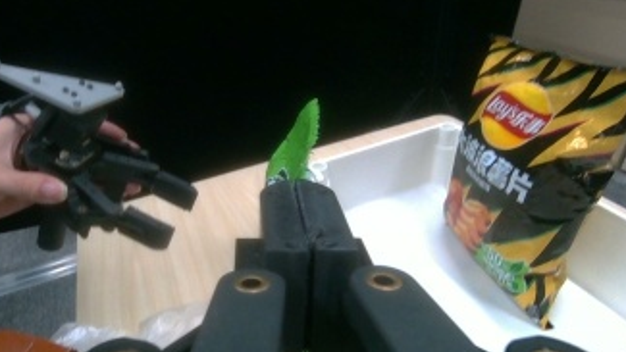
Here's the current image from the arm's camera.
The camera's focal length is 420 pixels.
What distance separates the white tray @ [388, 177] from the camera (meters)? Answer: 0.507 meters from the camera.
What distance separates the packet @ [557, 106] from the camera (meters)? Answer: 0.315 meters from the camera.
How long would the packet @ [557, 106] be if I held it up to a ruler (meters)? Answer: Around 0.180 meters, longest side.
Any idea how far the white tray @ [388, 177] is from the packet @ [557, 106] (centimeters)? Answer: Somewhere around 21.0 centimeters.
